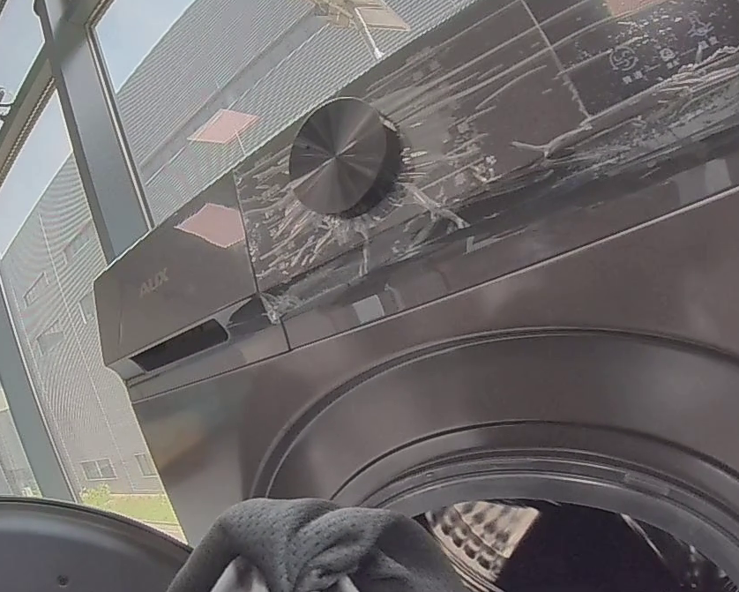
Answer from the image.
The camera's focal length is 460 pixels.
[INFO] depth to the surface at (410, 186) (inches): 8.4
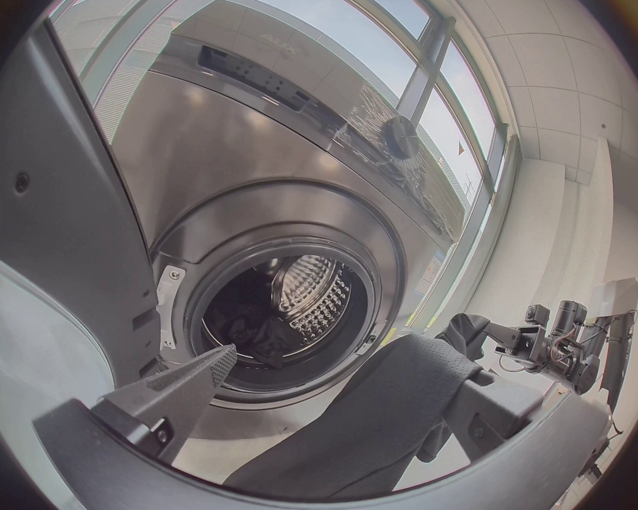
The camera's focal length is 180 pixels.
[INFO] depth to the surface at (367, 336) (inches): 14.4
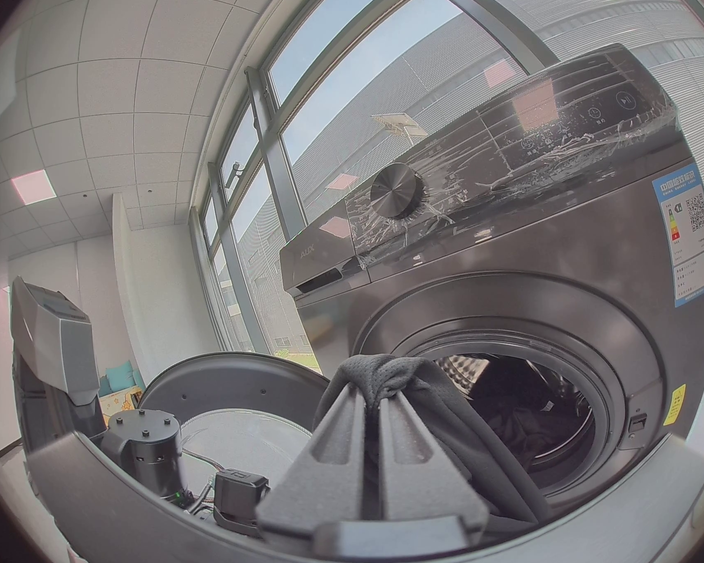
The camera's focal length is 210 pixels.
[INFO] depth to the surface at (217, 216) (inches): 97.4
